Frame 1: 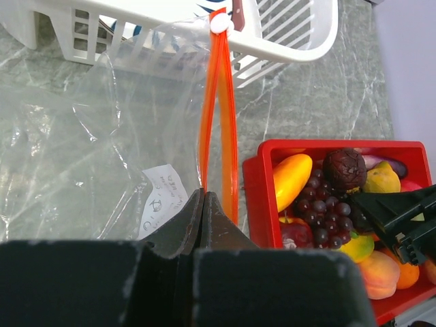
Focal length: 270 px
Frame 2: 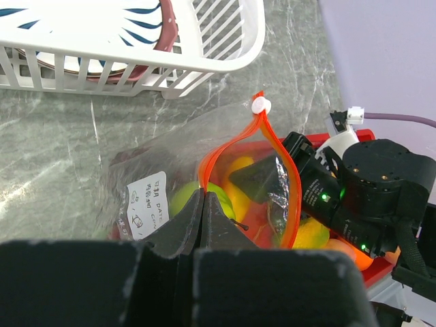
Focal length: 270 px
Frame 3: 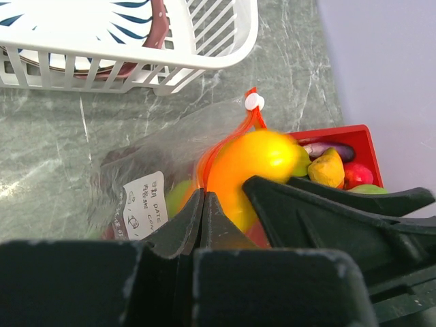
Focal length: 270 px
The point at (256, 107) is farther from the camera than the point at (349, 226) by 3.5 inches.
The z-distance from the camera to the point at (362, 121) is 26.7 inches.
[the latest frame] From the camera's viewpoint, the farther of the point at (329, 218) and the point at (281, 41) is the point at (281, 41).
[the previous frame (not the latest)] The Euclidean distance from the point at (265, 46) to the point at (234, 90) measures 5.9 inches.
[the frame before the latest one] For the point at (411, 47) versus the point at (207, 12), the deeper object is the point at (411, 47).
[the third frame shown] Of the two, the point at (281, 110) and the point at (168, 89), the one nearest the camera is the point at (168, 89).
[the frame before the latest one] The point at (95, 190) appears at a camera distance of 13.9 inches.
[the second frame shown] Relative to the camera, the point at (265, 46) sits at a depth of 22.6 inches.
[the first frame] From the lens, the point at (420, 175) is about 21.8 inches away.
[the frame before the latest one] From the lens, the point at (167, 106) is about 16.9 inches away.
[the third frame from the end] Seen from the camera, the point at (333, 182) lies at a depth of 16.3 inches.
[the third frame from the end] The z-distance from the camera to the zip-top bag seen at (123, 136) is 13.6 inches.
